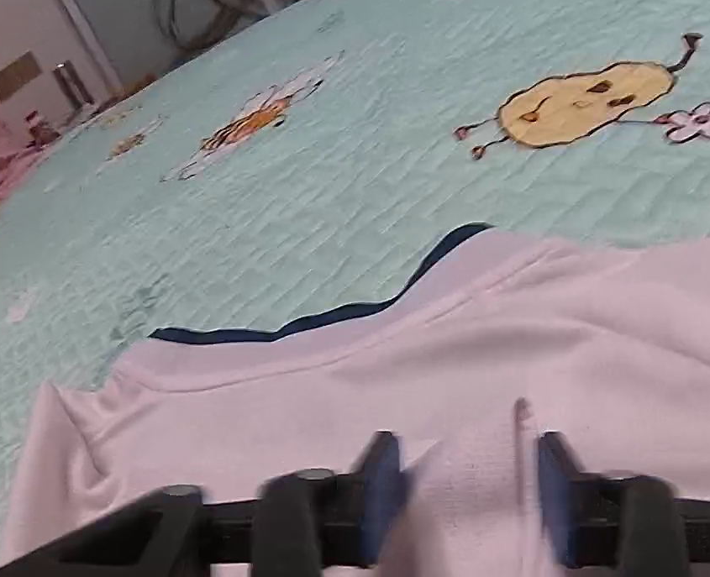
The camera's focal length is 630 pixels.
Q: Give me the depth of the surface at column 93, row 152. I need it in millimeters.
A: 918mm
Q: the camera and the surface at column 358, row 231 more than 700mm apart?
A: no
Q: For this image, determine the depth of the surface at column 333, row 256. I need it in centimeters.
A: 30cm
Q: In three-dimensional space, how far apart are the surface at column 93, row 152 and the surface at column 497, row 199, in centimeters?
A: 83cm
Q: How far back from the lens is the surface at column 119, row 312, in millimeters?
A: 376mm
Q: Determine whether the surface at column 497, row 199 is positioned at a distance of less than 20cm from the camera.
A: no
